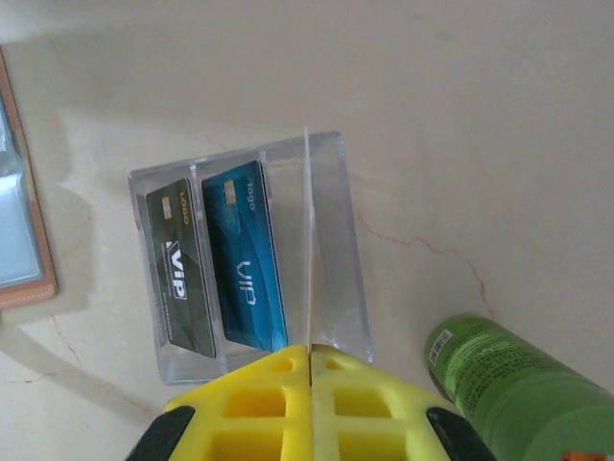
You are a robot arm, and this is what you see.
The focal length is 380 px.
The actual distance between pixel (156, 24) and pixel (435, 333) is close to 24 cm.
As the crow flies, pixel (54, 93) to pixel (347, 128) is 17 cm.
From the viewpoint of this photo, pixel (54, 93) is 22 cm away.
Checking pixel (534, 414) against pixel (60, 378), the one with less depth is pixel (534, 414).
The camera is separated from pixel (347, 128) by 21 cm.
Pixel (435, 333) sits 21 cm from the camera.
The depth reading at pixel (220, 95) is 22 cm.
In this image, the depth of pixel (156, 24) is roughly 22 cm.
